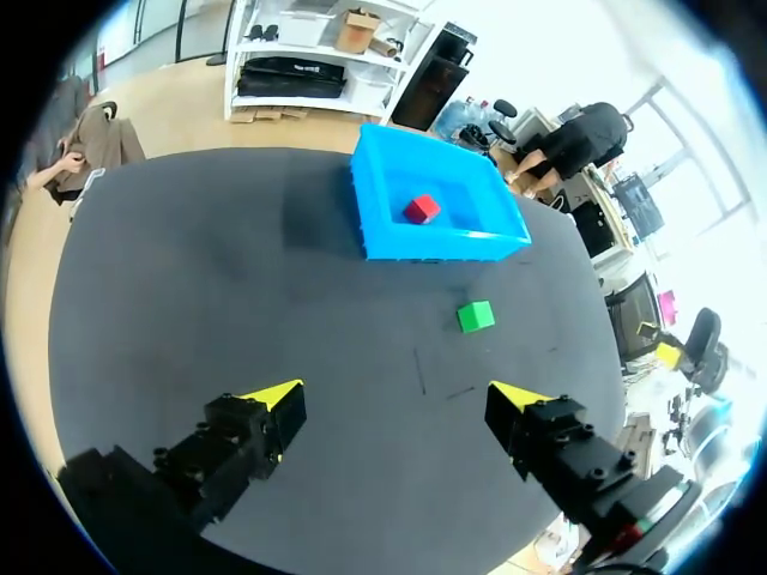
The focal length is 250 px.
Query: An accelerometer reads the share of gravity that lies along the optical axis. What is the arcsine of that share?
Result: 59 deg
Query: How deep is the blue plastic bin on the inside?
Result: 6.8 cm
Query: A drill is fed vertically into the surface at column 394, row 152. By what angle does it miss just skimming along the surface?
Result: 6 deg
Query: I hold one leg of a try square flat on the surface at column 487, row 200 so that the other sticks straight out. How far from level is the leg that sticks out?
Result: 2 deg
